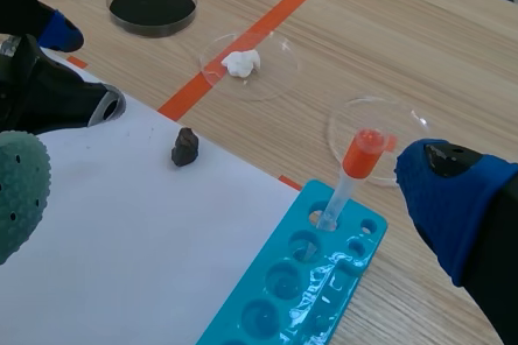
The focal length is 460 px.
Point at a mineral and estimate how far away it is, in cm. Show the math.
Position in the image: (186, 148)
Endpoints: (179, 167), (192, 132)
Span in the image = sqrt((192 - 179)^2 + (167 - 132)^2) = 37 px
Actual span: about 2.8 cm
Depth = focal length * actual span / span in the image = 460 * 2.8 / 37 = 34.8 cm
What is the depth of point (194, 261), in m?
0.303
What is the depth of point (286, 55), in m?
0.441
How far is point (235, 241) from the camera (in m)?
0.315
